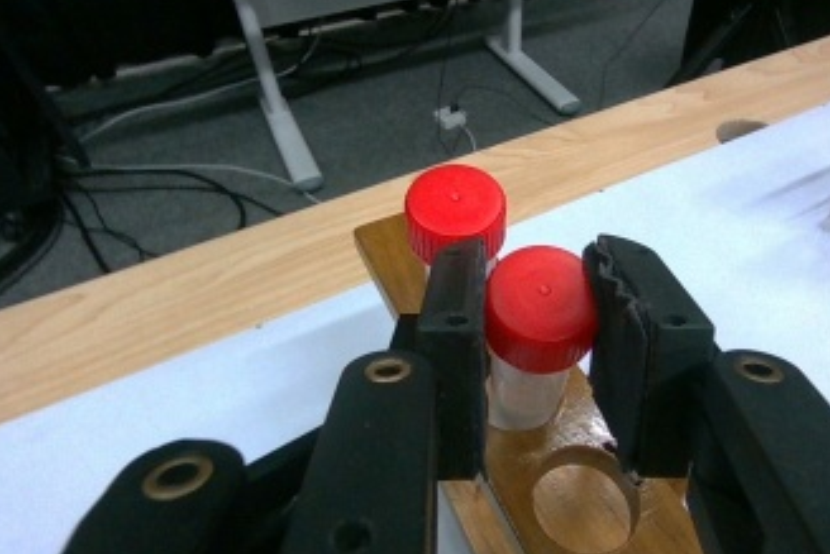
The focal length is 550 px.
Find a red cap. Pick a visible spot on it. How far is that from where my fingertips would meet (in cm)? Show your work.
Where the fingertips would meet: at (535, 303), depth ≈ 11.4 cm
Red cap: at (537, 302), depth ≈ 8.4 cm
Forward = object depth − fingertip depth = 8.4 − 11.4 = -3.0 cm
Right of the fingertips ≈ -0.2 cm
Down from the fingertips ≈ -0.2 cm
Total distance = √(forward² + right² + down²) = √((-3.0)² + (-0.2)² + (-0.2)²) = 3.0 cm
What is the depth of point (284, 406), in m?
0.228
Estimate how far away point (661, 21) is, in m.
1.961
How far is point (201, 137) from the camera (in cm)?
148.9
